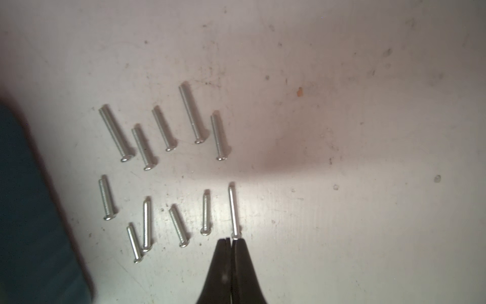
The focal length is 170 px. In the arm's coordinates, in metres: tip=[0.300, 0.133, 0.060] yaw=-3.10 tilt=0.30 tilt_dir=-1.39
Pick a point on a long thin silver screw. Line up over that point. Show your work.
Long thin silver screw: pixel (233, 210)
Where the gripper would land: (240, 205)
Gap right in the picture ≈ -0.006 m
Gap up in the picture ≈ -0.004 m
Picture right, in the arm's axes = (cos(yaw), sin(yaw)) = (cos(-3.10), sin(-3.10)) = (-0.999, -0.042)
Picture up, in the arm's axes = (-sin(yaw), cos(yaw)) = (0.042, -0.999)
Move = gap right × picture right + gap up × picture up = -0.006 × (-0.999, -0.042) + (-0.004) × (0.042, -0.999) = (0.006, 0.004) m
New position = tip + move = (0.300, 0.133) + (0.006, 0.004) = (0.306, 0.137) m
Distance to move = √(0.006² + 0.004²) = 0.007 m
Lined up to begin with (within 0.02 m)? 0.007 < 0.02, so yes
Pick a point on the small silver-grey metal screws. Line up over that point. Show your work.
Small silver-grey metal screws: pixel (115, 133)
Where the gripper would land: (240, 205)
Gap right in the picture ≈ -0.100 m
Gap up in the picture ≈ 0.056 m
Picture right, in the arm's axes = (cos(yaw), sin(yaw)) = (cos(-3.10), sin(-3.10)) = (-0.999, -0.042)
Picture up, in the arm's axes = (-sin(yaw), cos(yaw)) = (0.042, -0.999)
Move = gap right × picture right + gap up × picture up = -0.100 × (-0.999, -0.042) + 0.056 × (0.042, -0.999) = (0.102, -0.052) m
New position = tip + move = (0.300, 0.133) + (0.102, -0.052) = (0.402, 0.081) m
Distance to move = √(0.102² + (-0.052)²) = 0.114 m
Lined up to begin with (within 0.02 m)? 0.114 ≥ 0.02, so no
